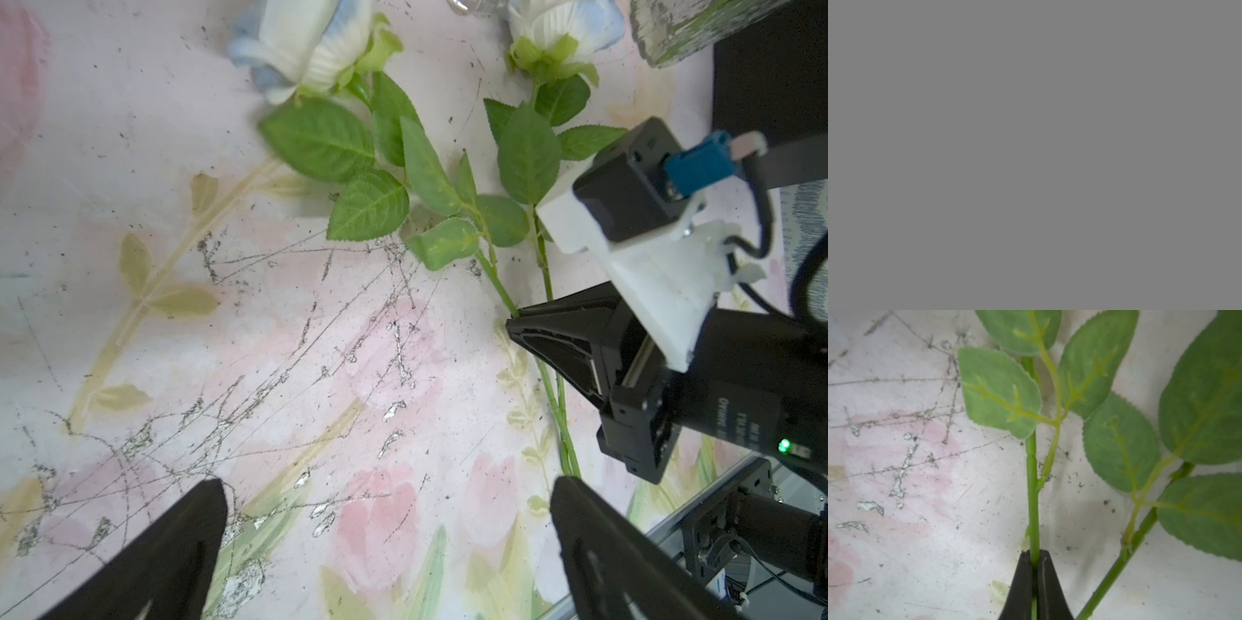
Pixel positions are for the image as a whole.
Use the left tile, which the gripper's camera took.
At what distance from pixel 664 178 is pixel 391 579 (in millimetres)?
250

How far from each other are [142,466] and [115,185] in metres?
0.126

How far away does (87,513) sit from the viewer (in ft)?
0.486

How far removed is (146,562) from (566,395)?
306 mm

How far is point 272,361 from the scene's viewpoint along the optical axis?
0.617ft

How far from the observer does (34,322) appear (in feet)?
0.452

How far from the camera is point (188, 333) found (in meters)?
0.168

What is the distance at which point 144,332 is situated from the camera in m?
0.158

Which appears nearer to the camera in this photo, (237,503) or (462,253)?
(237,503)

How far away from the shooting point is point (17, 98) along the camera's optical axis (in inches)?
5.27

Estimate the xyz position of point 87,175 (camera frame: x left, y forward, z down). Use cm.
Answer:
(14.9, 14.6, -5.8)

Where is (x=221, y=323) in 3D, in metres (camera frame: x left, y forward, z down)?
(0.101, 0.175, 0.006)

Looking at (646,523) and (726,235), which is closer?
(726,235)

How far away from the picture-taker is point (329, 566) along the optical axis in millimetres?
206

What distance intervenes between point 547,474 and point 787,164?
17.26 inches

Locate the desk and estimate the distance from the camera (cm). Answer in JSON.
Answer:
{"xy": [60, 270], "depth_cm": 14.2}

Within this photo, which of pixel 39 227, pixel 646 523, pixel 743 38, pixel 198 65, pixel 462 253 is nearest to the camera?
pixel 39 227

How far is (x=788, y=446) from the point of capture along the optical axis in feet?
0.502
